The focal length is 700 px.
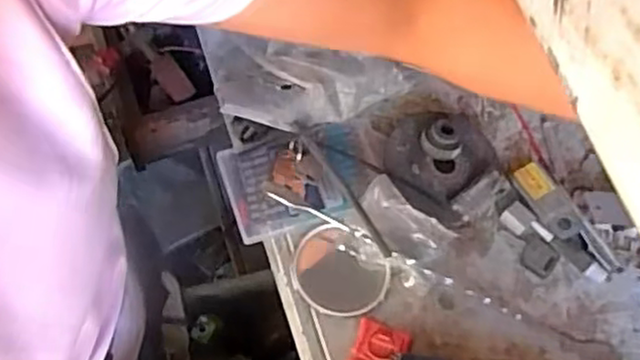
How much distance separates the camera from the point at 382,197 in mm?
473

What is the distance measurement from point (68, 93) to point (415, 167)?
0.913 ft

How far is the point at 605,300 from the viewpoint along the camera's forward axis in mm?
480

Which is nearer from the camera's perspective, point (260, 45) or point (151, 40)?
point (260, 45)

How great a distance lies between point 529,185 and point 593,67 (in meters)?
0.42

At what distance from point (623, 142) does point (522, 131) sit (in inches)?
17.80

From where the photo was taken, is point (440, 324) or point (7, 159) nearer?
point (7, 159)

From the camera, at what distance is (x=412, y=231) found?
1.546 feet

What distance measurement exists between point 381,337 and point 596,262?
15.6 cm

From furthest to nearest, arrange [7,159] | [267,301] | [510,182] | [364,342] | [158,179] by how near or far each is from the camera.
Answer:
[158,179], [267,301], [510,182], [364,342], [7,159]

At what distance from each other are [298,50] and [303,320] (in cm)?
18.1

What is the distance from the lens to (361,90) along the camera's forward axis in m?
0.49

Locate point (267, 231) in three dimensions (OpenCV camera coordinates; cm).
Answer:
(-3.5, 3.5, 46.9)

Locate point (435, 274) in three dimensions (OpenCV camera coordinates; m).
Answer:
(0.076, 0.063, 0.469)

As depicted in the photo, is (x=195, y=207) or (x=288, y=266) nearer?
(x=288, y=266)

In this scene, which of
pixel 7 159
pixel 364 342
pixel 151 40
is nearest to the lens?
pixel 7 159

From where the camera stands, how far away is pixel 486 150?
1.675ft

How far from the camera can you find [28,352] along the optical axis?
1.051ft

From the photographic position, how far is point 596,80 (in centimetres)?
9.4

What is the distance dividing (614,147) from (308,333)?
37.7cm

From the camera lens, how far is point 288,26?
330mm

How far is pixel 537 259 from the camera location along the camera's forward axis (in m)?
0.48

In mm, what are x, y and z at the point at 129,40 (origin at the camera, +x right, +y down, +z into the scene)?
(-241, -176, 873)
